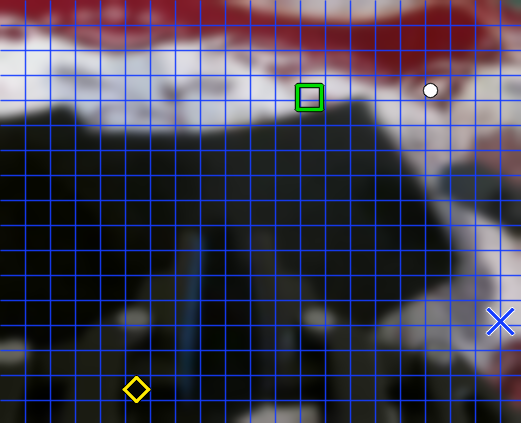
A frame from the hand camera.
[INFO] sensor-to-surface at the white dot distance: 462 millimetres
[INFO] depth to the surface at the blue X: 281 millimetres
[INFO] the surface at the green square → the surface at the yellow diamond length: 284 millimetres
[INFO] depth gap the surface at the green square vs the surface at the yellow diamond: 246 millimetres
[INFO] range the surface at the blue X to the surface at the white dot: 307 millimetres
